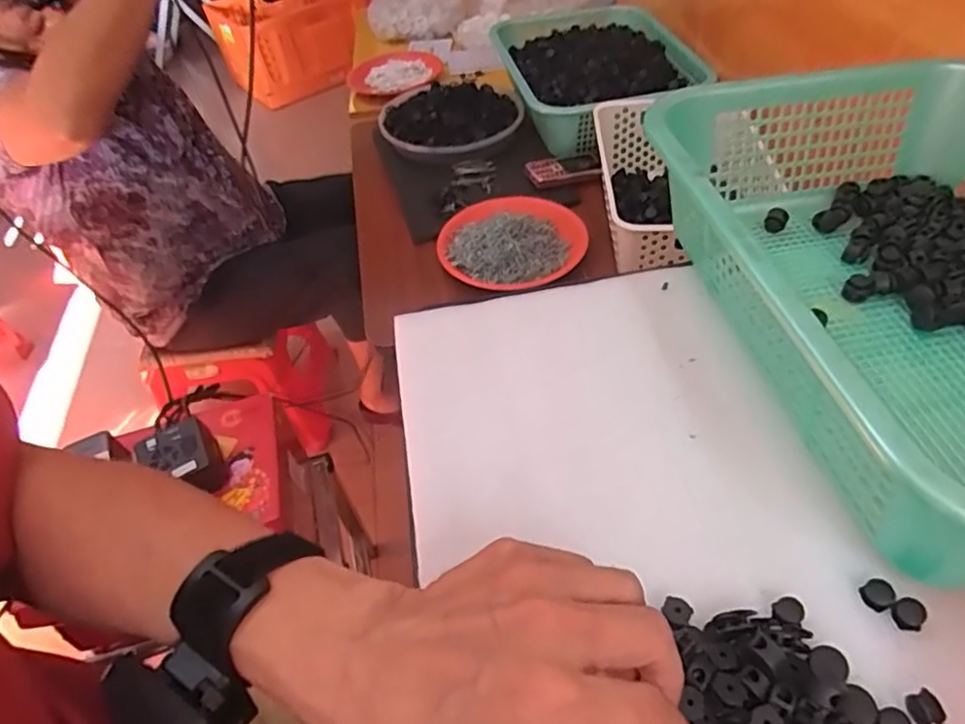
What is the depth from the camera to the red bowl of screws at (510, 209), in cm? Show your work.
Edges: (436, 243), (589, 243)
True size across the view ~ 20.2 cm
Apparent size = 589 - 436 = 153 px
Focal length ~ 640 px
Distance from the camera = focal length * true size / apparent size = 640 * 20.2 / 153 = 84.5 cm
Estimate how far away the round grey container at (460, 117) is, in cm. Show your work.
Edges: (381, 137), (523, 106)
True size across the view ~ 23.6 cm
Apparent size = sqrt((523 - 381)**2 + (137 - 106)**2) = 145 px
Distance from the camera = focal length * true size / apparent size = 640 * 23.6 / 145 = 104.2 cm
